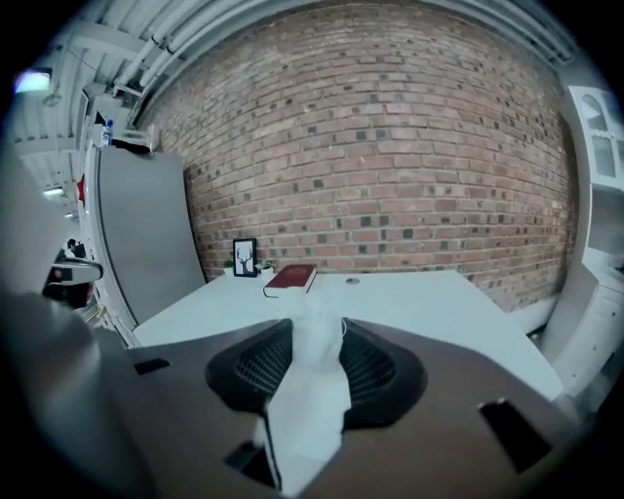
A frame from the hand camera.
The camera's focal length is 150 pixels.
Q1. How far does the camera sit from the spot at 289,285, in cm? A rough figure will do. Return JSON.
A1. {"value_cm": 53}

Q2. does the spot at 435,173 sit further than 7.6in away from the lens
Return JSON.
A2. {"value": true}

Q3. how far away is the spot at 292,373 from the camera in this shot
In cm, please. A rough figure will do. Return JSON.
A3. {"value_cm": 25}

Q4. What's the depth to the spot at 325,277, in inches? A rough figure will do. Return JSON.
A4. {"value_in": 26}

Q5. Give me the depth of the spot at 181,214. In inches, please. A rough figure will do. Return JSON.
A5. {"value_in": 27}

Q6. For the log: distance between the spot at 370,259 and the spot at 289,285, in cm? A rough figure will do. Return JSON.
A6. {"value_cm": 36}

